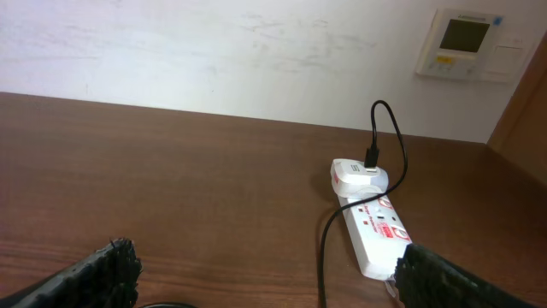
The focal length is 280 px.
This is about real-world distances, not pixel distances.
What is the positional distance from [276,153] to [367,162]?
0.567 ft

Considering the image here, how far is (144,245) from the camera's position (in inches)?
11.46

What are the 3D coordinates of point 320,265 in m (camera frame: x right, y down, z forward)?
(0.054, 0.121, 0.296)

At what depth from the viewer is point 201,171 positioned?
42.0 cm

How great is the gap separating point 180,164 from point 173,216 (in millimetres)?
117

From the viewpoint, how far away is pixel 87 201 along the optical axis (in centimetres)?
33.5

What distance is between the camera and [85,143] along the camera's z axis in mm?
448

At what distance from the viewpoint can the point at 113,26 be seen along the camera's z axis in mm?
523

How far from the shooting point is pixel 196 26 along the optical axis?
52.7cm

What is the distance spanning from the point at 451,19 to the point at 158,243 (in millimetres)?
619

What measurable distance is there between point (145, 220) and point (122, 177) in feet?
0.324

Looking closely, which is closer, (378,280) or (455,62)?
(378,280)

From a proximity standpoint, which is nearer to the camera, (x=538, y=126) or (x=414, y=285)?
(x=414, y=285)

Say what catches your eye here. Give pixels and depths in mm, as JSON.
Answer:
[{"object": "white wall panel", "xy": [469, 43], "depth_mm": 539}]

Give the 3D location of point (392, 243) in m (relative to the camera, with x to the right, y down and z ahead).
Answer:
(0.133, 0.099, 0.301)

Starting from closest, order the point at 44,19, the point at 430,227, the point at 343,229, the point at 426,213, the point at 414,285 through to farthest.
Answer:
the point at 414,285, the point at 343,229, the point at 430,227, the point at 426,213, the point at 44,19

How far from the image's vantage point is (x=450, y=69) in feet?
1.850

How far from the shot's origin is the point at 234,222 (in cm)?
33.6
